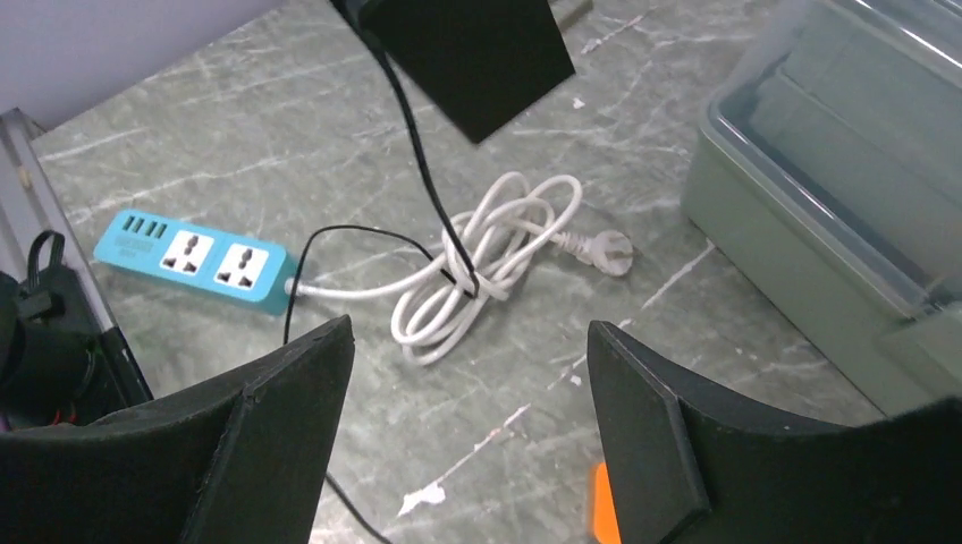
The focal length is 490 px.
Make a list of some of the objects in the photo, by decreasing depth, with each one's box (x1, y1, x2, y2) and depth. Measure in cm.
1. blue power strip: [94, 210, 296, 315]; 37.4 cm
2. green plastic storage box: [682, 0, 962, 414]; 27.6 cm

